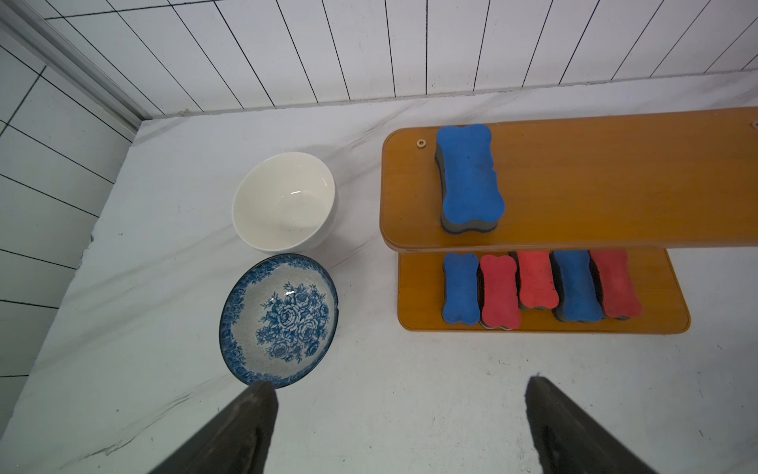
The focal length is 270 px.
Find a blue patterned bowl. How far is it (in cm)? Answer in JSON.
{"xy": [277, 328], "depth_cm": 29.6}
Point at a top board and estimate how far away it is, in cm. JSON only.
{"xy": [627, 181], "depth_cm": 17.5}
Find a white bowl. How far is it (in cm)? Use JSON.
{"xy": [285, 198], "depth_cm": 34.7}
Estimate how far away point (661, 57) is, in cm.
38.7
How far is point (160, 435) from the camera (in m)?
0.28
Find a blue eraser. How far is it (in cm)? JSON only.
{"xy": [462, 265], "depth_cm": 28.2}
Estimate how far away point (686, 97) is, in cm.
36.6
